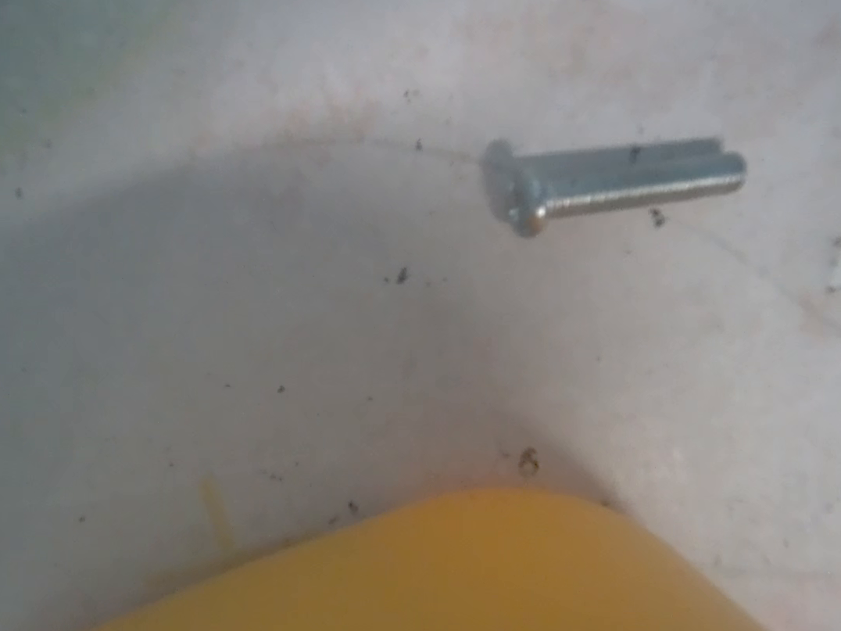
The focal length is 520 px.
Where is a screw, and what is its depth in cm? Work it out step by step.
Position in the image: (568, 183)
Endpoints: (488, 188), (741, 185)
Size in pixels = √((741 - 488)² + (188 - 185)²) = 253 px
True size ≈ 3.8 cm
Distance from the camera = focal length × true size / size in pixels = 520 × 3.8 / 253 = 7.8 cm
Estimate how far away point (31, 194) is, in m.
0.08
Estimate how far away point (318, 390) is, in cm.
8.6
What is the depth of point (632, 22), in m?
0.07
